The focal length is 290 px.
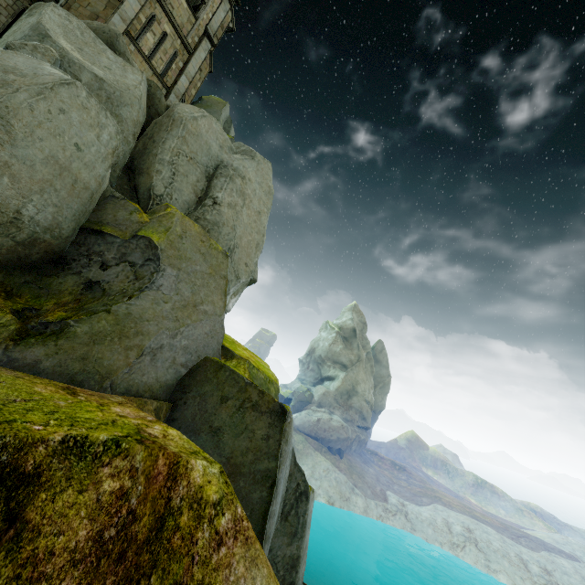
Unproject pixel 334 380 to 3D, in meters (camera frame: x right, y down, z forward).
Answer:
(7.82, 16.58, 54.97)

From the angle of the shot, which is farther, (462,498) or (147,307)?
(462,498)

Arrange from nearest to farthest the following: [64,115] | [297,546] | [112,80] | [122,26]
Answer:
[64,115], [297,546], [112,80], [122,26]

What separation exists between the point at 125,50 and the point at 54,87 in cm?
826

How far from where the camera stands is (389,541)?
33.1 m

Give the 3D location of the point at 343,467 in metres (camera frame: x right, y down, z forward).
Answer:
(7.22, 24.93, 41.66)

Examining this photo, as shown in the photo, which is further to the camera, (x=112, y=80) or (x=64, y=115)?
(x=112, y=80)

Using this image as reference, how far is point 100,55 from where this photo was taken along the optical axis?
12.0 meters

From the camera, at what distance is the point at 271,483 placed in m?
7.85

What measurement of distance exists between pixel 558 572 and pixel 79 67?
58.7 meters

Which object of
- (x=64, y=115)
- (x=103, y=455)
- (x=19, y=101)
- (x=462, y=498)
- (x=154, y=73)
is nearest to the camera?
(x=103, y=455)

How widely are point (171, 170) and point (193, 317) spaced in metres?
7.98

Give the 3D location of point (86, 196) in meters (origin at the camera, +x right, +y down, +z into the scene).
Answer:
(-6.50, -3.04, 9.22)

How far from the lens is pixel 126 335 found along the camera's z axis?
26.6 feet

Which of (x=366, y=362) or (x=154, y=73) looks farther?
(x=366, y=362)

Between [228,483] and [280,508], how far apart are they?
4.89m

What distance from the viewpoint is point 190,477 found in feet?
15.7

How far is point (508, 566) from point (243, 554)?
45.1 m

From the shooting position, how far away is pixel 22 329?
277 inches

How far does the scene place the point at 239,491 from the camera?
7602 millimetres

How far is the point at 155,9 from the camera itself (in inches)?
674

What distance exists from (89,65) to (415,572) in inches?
1793

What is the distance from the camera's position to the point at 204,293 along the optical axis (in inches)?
414
